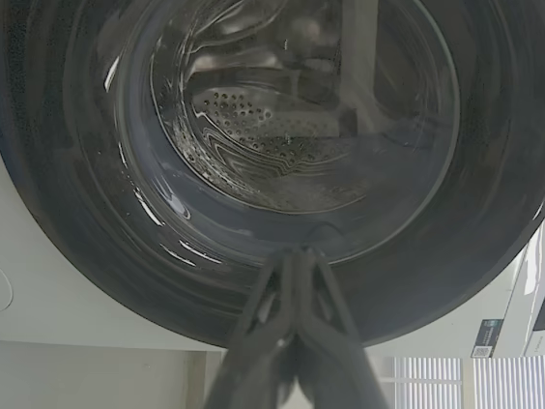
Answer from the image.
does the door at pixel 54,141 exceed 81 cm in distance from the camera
no
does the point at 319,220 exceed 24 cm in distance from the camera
yes
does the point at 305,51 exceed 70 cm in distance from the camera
no
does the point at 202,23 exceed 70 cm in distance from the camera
no
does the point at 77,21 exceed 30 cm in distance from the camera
yes
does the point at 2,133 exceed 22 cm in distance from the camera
yes
